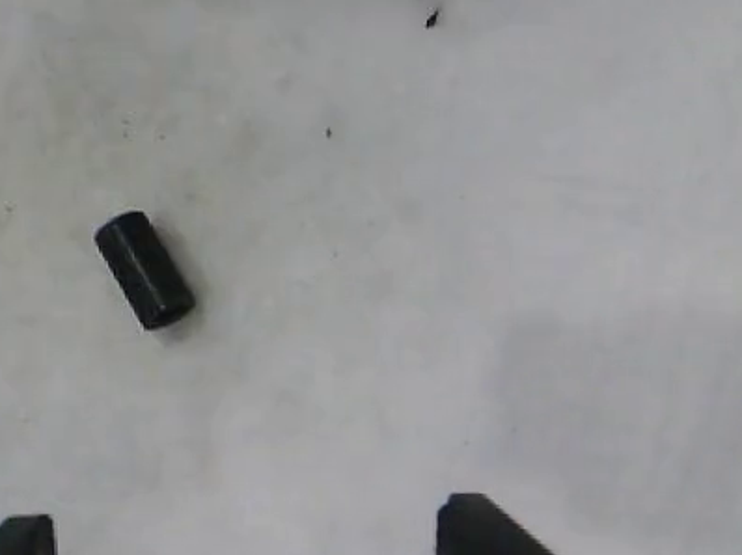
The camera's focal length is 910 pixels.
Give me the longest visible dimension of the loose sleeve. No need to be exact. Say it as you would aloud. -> Three centimetres.
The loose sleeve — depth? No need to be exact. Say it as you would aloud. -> Twenty-five centimetres.
